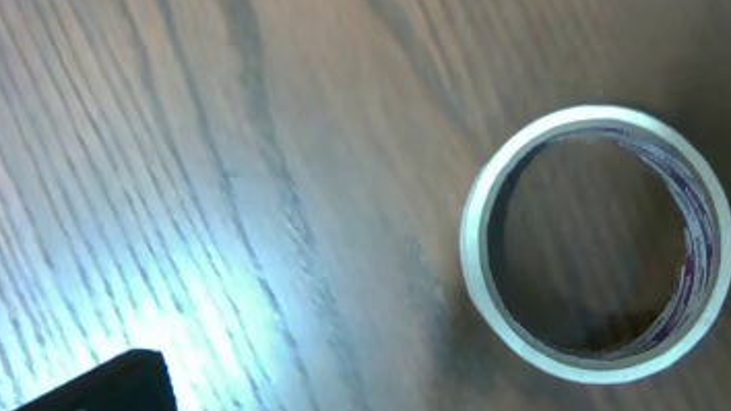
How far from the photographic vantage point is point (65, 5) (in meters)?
0.251

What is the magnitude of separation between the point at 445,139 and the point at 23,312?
152mm

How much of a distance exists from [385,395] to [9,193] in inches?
5.68

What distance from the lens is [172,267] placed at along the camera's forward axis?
0.797 feet

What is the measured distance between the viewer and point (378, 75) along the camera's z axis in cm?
24.2

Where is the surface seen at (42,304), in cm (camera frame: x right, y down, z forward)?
(-10.5, 3.2, 24.5)

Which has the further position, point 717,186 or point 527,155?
point 527,155

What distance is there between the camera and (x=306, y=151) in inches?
9.54

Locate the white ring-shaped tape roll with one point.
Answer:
(597, 244)

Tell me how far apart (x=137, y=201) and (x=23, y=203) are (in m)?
0.037

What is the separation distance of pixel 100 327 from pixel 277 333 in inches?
2.29

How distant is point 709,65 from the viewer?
0.235 m

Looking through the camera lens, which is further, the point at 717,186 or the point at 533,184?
the point at 533,184

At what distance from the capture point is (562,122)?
22.2cm

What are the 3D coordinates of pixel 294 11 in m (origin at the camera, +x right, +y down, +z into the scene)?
(-0.025, -0.071, 0.246)

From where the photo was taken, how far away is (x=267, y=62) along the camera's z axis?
0.804 ft

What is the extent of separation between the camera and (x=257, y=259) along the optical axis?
24.1cm
